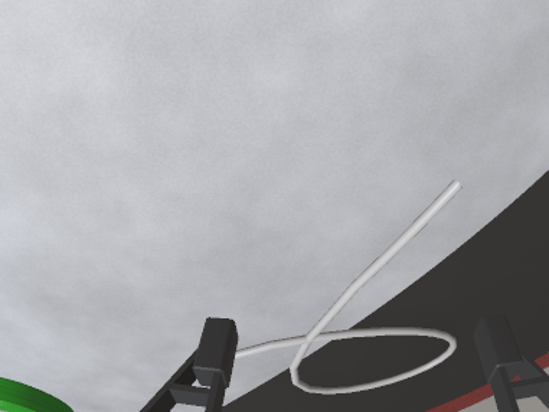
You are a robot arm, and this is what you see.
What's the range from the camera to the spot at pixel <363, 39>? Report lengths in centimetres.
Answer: About 10.9 centimetres.
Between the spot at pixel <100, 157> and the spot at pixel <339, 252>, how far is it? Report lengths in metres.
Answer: About 0.100 metres.
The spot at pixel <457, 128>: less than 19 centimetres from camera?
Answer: Yes.
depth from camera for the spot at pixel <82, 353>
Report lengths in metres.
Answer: About 0.206 metres.
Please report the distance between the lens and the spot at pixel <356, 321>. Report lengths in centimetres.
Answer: About 21.0 centimetres.
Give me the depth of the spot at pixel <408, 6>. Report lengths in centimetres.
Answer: About 10.3 centimetres.
